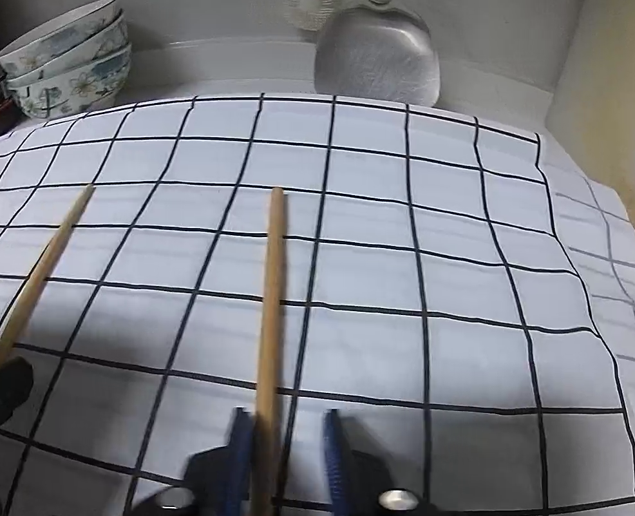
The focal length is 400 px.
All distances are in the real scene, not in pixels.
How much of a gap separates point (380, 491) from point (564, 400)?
10.1 cm

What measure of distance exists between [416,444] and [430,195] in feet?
0.47

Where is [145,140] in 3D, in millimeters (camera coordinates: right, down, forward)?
(-109, -81, 235)

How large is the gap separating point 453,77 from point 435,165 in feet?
0.60

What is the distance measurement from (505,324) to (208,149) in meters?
0.19

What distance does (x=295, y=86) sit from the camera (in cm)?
34.5

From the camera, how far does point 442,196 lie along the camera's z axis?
21.9 cm

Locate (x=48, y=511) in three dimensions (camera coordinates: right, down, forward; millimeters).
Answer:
(-89, 79, 88)

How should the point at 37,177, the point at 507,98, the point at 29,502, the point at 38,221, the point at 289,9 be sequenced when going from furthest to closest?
the point at 507,98 → the point at 289,9 → the point at 37,177 → the point at 38,221 → the point at 29,502

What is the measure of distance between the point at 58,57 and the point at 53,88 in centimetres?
2.7

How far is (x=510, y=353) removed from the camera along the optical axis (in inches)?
5.69

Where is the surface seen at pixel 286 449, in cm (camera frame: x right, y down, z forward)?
(-0.9, 6.1, 11.6)

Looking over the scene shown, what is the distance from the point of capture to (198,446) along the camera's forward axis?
113mm

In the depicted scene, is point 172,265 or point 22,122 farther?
point 22,122

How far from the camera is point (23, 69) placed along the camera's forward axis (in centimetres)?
22.3

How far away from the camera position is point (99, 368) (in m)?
0.13

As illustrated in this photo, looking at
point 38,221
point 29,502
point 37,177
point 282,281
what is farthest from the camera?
point 37,177

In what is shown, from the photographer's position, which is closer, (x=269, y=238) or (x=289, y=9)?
(x=269, y=238)

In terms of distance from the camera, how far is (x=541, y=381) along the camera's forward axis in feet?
0.44

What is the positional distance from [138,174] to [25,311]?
0.11m

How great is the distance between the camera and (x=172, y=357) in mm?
136

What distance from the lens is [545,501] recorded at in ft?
0.34

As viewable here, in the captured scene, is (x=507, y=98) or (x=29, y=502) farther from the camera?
(x=507, y=98)
